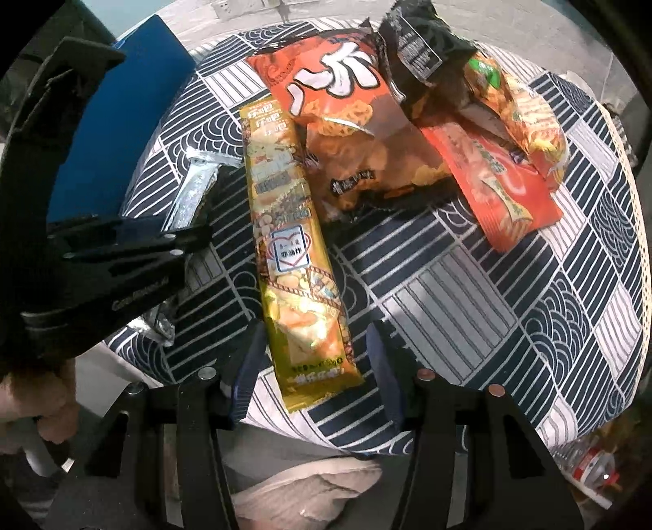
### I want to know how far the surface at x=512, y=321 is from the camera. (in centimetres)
Maybe 13.0 centimetres.

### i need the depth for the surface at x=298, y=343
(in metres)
Looks like 0.118 metres.

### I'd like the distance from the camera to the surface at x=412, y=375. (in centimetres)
Approximately 7.5 centimetres.

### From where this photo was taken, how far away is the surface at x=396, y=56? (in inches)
About 3.7 inches.

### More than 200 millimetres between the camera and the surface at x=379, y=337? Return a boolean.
false

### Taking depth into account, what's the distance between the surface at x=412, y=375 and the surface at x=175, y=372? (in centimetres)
Looks like 15.4 centimetres.

